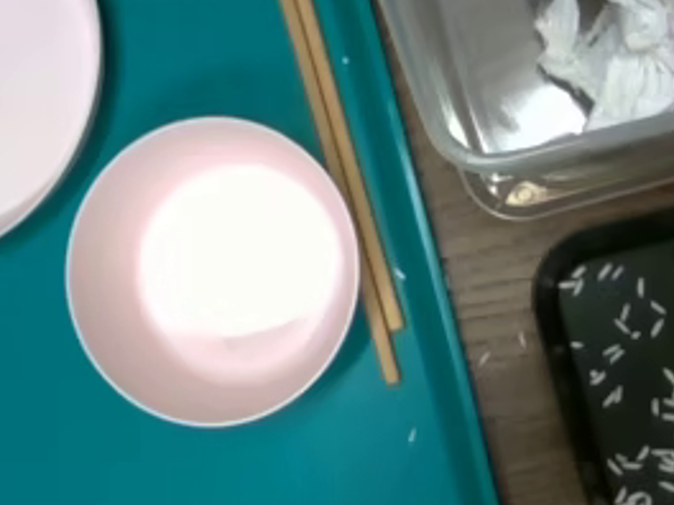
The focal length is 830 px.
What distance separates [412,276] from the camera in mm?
345

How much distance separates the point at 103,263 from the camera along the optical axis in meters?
0.353

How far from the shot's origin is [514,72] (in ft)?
1.119

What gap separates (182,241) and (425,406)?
12.5 centimetres

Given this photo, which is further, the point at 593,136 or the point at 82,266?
the point at 82,266

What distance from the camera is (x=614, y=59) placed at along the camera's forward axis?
31.6cm

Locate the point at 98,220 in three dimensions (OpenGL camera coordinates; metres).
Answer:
(-0.103, 0.014, -0.347)

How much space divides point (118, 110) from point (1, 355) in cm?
13.2

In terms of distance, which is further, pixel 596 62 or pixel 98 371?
pixel 98 371

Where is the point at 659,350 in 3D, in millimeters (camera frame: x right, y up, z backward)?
(118, -37, -327)

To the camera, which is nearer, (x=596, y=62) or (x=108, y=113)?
(x=596, y=62)

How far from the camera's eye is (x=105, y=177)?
1.134ft

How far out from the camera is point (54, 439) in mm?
377

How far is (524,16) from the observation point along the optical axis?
34.2 cm

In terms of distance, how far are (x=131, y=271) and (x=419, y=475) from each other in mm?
150

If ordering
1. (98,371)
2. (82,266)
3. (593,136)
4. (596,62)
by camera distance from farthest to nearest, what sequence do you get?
1. (98,371)
2. (82,266)
3. (596,62)
4. (593,136)

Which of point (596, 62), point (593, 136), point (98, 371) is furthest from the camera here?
point (98, 371)

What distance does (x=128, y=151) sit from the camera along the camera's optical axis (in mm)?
347

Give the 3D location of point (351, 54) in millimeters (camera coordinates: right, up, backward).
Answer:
(5, 84, -359)

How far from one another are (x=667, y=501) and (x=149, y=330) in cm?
21.6

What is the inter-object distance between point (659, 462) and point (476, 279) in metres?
0.094

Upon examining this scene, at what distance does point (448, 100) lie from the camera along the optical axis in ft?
1.137

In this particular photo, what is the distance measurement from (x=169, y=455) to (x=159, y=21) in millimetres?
200
